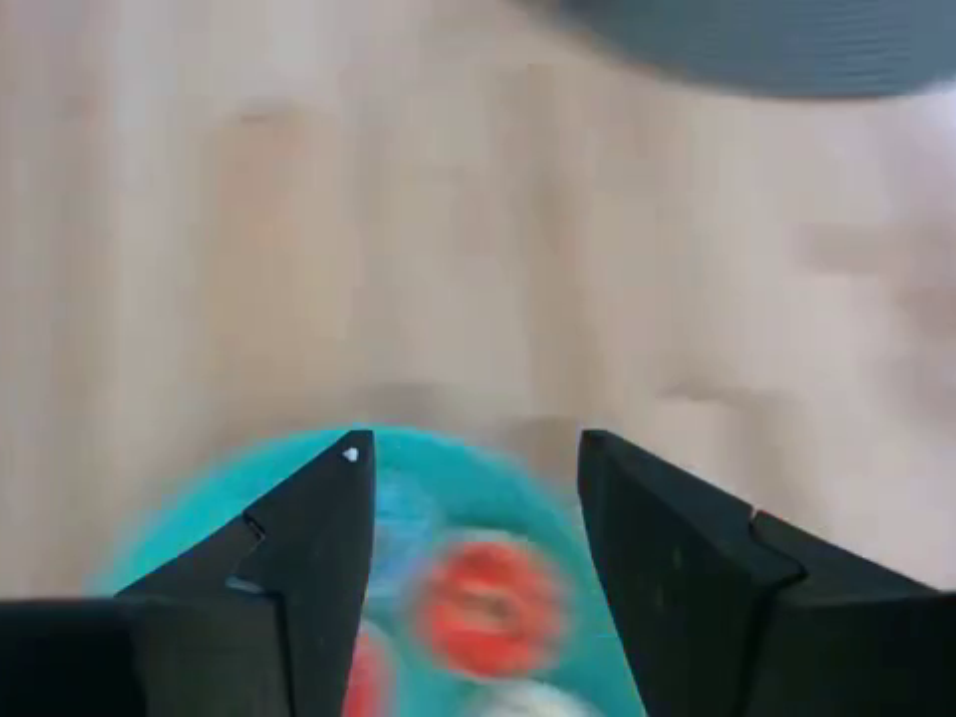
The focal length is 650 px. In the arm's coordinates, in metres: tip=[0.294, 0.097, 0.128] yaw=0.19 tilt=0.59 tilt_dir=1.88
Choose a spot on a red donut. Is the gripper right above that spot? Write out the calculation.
Red donut: pixel (480, 596)
Where the gripper would land: (488, 490)
Offset right in the image ≈ -0.003 m
Offset up in the image ≈ -0.038 m
Image right, in the arm's axes = (cos(yaw), sin(yaw)) = (cos(0.19), sin(0.19)) = (0.982, 0.189)
Image up, in the arm's axes = (-sin(yaw), cos(yaw)) = (-0.189, 0.982)
Move = offset right × image right + offset up × image up = -0.003 × (0.982, 0.189) + (-0.038) × (-0.189, 0.982) = (0.004, -0.038) m
New position = tip + move = (0.294, 0.097) + (0.004, -0.038) = (0.298, 0.059) m
Length of the move = √(0.004² + (-0.038)²) = 0.038 m
Lined up (within 0.02 m)? 0.038 ≥ 0.02, so no
